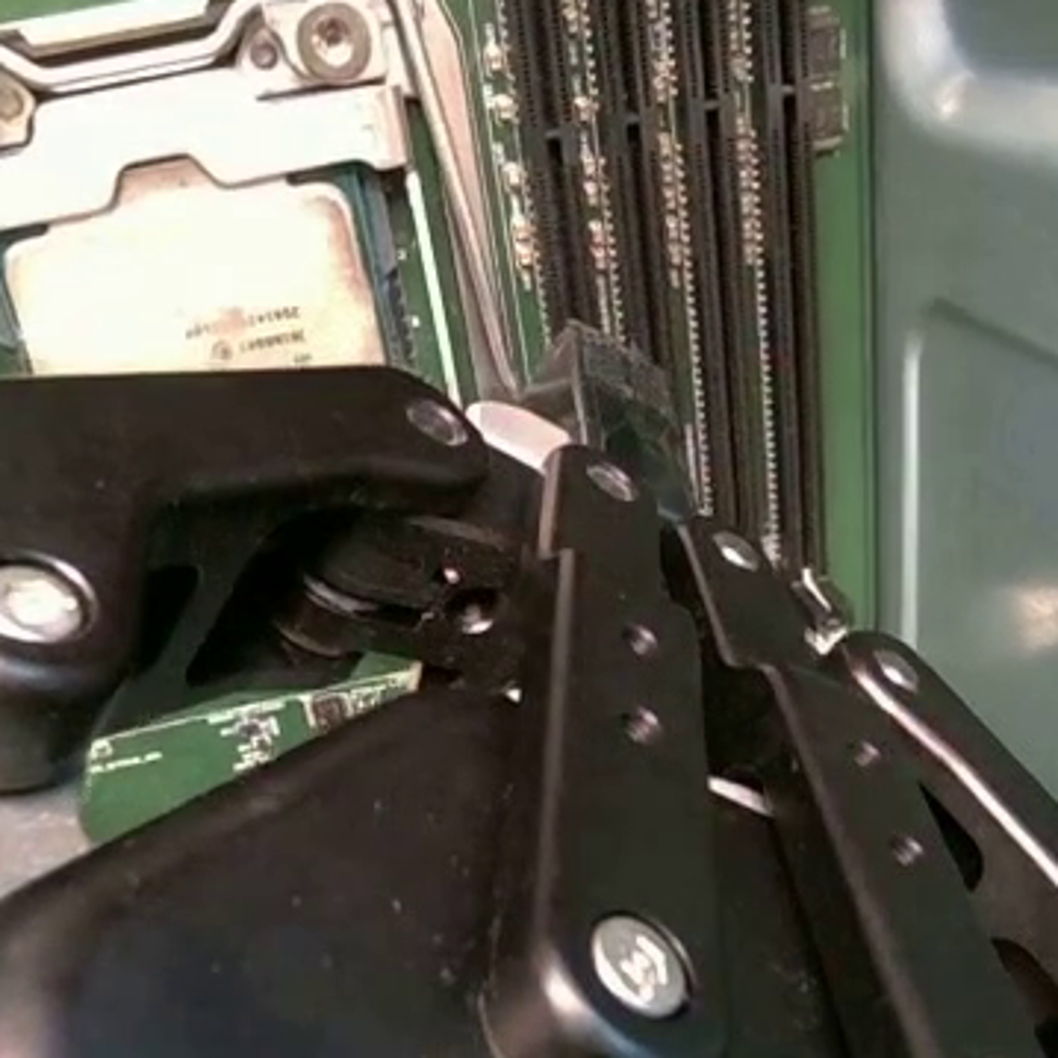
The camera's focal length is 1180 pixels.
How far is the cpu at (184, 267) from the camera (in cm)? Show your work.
Real size ≈ 4.4 cm
Edges: (4, 273), (364, 262)
Size in pixels = √((364 − 4)² + (273 − 262)²) = 360 px
Depth = focal length × real size / size in pixels = 1180 × 4.4 / 360 = 14.4 cm
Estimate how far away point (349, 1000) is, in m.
0.07
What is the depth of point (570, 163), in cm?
15.0
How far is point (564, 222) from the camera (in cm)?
15.4
